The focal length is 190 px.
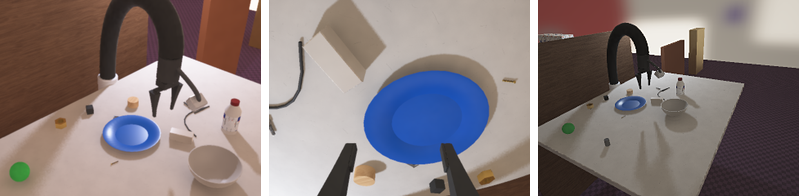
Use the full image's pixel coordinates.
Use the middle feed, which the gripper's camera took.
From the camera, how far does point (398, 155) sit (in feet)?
1.099

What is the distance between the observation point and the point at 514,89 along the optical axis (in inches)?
10.79

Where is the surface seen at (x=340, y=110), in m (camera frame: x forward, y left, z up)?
(0.286, 0.092, -0.019)

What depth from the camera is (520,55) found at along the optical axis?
239mm

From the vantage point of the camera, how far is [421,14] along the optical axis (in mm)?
207

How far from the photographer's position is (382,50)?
23.2 cm

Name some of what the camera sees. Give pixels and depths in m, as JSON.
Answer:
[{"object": "block", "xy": [437, 185], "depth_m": 0.401}, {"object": "plate", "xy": [425, 116], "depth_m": 0.293}, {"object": "nut", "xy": [485, 175], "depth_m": 0.402}, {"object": "cylinder", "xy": [364, 175], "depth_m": 0.353}, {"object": "bolt", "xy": [509, 81], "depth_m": 0.261}]

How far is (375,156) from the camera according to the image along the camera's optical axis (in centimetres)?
35.8

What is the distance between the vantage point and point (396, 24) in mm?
213

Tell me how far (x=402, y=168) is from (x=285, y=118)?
0.827ft

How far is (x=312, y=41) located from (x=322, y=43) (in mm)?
12

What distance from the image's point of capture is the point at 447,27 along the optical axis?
0.216 metres

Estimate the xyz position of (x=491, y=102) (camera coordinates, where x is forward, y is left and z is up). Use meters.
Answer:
(0.287, -0.150, -0.008)
